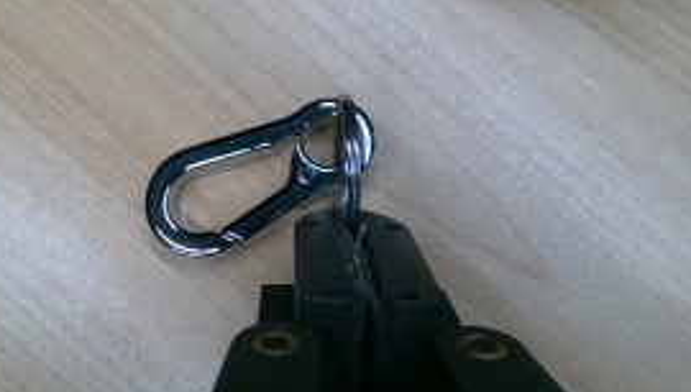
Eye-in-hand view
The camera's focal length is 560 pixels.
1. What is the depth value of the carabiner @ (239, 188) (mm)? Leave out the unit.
117
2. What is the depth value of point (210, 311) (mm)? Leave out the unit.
112
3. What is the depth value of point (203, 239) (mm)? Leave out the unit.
113
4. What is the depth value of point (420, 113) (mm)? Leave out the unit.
121
